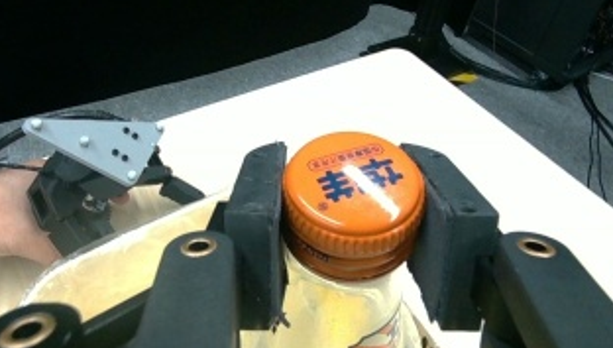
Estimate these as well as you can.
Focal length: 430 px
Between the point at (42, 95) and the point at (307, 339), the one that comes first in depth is the point at (307, 339).
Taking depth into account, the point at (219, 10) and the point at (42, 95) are 0.56 metres apart.
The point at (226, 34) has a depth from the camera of 1.33 metres.
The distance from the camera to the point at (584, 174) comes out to 1.34 metres.
